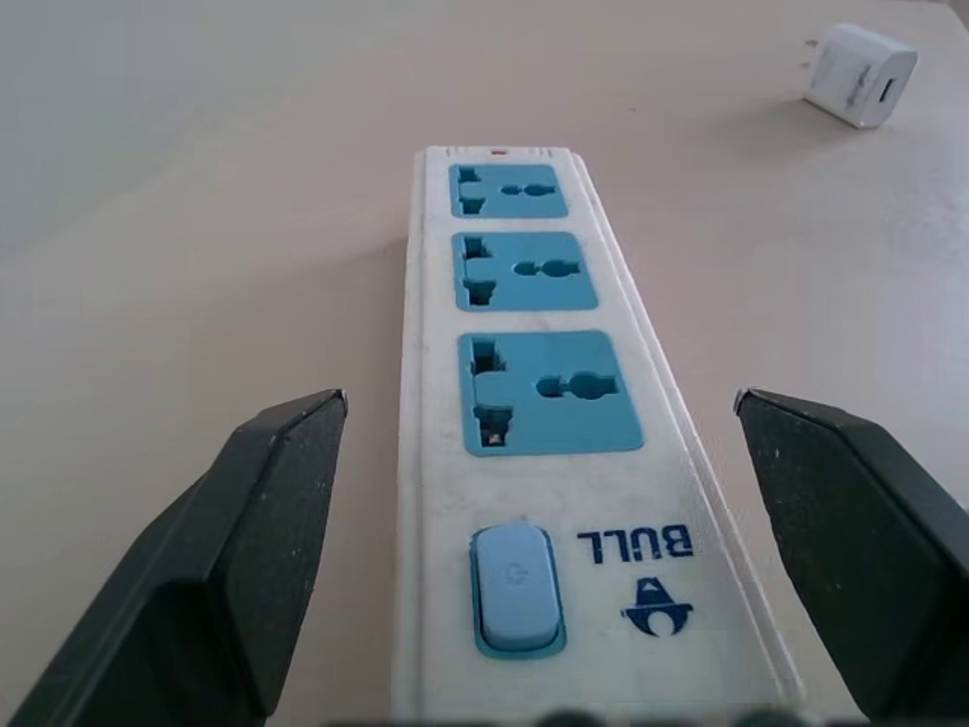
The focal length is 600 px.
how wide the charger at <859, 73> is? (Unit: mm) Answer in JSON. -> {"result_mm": 46}
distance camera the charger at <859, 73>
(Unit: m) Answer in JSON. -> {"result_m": 0.283}
